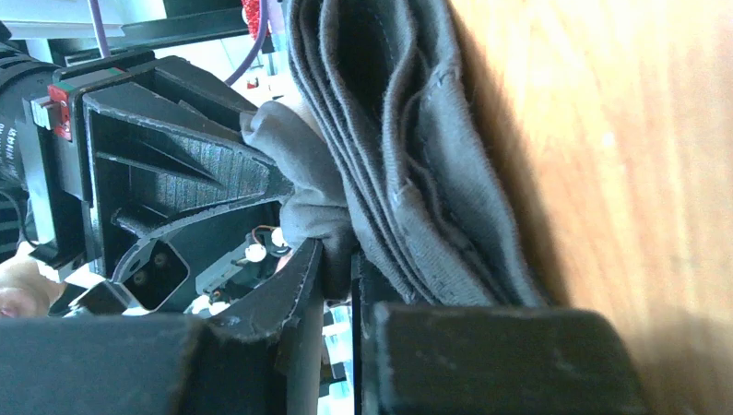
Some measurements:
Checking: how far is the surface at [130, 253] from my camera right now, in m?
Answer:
0.178 meters.
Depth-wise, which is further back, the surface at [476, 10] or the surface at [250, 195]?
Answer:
The surface at [250, 195].
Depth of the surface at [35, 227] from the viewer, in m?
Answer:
0.174 meters.
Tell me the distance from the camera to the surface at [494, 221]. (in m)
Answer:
0.077 meters.
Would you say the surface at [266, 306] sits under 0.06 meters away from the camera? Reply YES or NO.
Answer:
NO.
